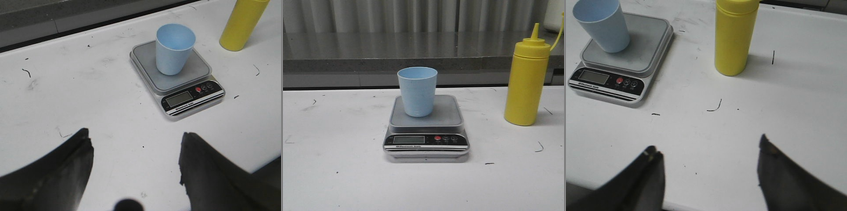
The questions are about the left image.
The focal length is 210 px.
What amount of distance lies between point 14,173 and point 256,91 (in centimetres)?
51.9

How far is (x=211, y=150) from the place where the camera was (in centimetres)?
9.3

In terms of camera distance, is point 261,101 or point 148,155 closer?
point 148,155

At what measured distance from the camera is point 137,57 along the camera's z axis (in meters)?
0.48

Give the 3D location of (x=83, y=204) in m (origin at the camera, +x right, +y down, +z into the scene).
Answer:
(-0.089, 0.169, 0.339)

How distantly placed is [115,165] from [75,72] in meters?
0.24

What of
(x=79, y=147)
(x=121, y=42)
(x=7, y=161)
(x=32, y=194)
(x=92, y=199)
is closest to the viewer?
(x=32, y=194)

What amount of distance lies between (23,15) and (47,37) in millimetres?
91

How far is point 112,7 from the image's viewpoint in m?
0.57

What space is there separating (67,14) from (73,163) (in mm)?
509

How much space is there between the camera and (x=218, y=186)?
79mm

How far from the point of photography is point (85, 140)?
10.6cm

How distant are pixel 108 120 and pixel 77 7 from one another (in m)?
0.29

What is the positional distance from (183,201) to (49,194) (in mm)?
326

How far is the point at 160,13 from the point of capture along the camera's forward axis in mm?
649

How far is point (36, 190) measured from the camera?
63 millimetres

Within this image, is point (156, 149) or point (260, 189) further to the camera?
point (156, 149)

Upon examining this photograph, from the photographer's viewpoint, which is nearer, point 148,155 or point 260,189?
point 260,189

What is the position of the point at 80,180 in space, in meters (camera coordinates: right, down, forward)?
(-0.028, 0.039, 0.100)

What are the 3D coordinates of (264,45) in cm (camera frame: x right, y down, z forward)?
(33.3, -13.5, 58.7)

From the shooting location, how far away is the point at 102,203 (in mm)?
342

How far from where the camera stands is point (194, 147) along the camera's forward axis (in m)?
0.10

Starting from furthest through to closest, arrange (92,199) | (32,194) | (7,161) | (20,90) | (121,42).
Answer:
(121,42)
(20,90)
(7,161)
(92,199)
(32,194)
